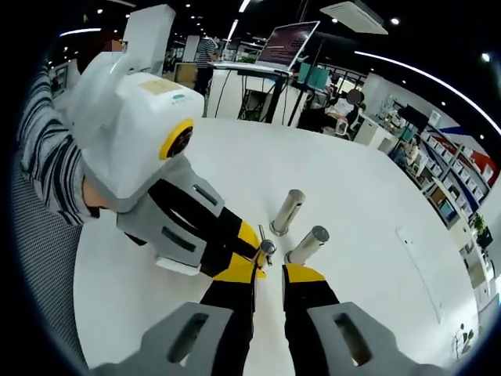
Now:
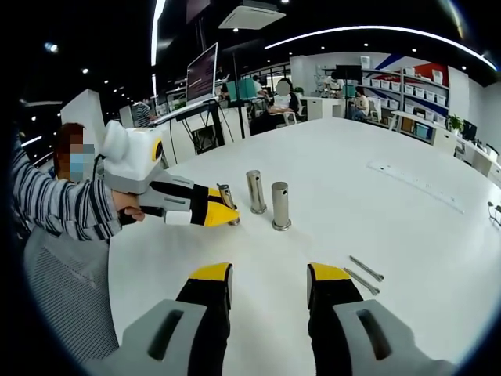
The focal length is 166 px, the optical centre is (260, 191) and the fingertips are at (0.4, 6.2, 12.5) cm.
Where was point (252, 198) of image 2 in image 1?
[280, 216]
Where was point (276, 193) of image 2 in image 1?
[313, 241]
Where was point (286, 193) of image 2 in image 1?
[321, 245]
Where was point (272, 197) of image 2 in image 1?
[306, 237]
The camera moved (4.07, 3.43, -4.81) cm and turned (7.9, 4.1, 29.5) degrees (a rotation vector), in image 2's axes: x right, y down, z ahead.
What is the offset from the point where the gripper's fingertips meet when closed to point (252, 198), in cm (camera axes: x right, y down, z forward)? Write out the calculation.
In image 1: (280, 216)
Lens distortion: small
Corrected for the turn = (280, 216) rotated by (-7.9, -4.1, -29.5) degrees = (285, 228)
Disparity in x = 285 - 252 = 33 px
Pixels from centre = 285 - 260 = 25 px
Depth = (focal length · move right - pixels from centre · move ahead) / disparity = (166 · 4.07 - 25 · (-4.81)) / 33 = (675.62 - (-120.25)) / 33 = 795.87 / 33 = 24.1 cm
Right of the camera = (x - centre x) · depth / focal length = (252 - 260) · 24.1 / 166 = -1.2 cm
Down from the camera = (y - centre y) · depth / focal length = (198 - 191) · 24.1 / 166 = 1.0 cm
Offset = (right, down, depth) - fingertips = (-1.2, 1.0, 24.1) - (0.4, 6.2, 12.5) = (-1.6, -5.2, 11.6) cm
Would closing now pinch that exact spot? no
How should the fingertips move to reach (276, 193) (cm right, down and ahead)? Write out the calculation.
In image 1: (313, 241)
Lens distortion: small
Corrected for the turn = (313, 241) rotated by (-7.9, -4.1, -29.5) degrees = (326, 234)
Disparity in x = 326 - 276 = 50 px
Pixels from centre = 326 - 260 = 66 px
Depth = (focal length · move right - pixels from centre · move ahead) / disparity = (166 · 4.07 - 66 · (-4.81)) / 50 = (675.62 - (-317.46)) / 50 = 993.08 / 50 = 19.9 cm
Right of the camera = (x - centre x) · depth / focal length = (276 - 260) · 19.9 / 166 = 1.9 cm
Down from the camera = (y - centre y) · depth / focal length = (193 - 191) · 19.9 / 166 = 0.2 cm
Offset = (right, down, depth) - fingertips = (1.9, 0.2, 19.9) - (0.4, 6.2, 12.5) = (1.5, -6.0, 7.4) cm
Would closing now pinch that exact spot? no
